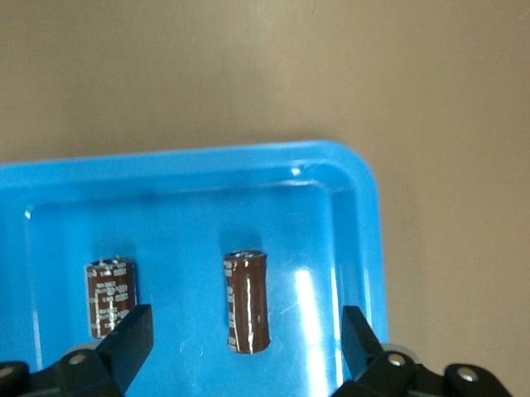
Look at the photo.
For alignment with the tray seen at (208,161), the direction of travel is left.
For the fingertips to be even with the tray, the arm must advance four centimetres.
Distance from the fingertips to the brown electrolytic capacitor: three centimetres.
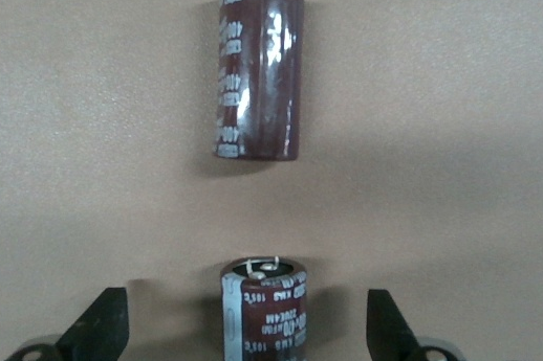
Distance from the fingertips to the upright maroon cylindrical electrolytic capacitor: four centimetres.
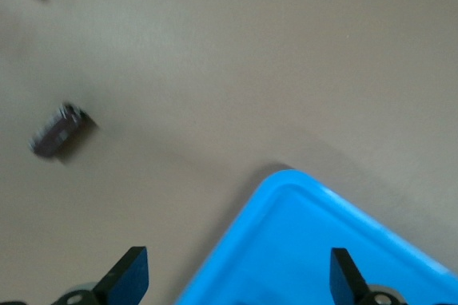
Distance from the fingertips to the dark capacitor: twenty-seven centimetres.
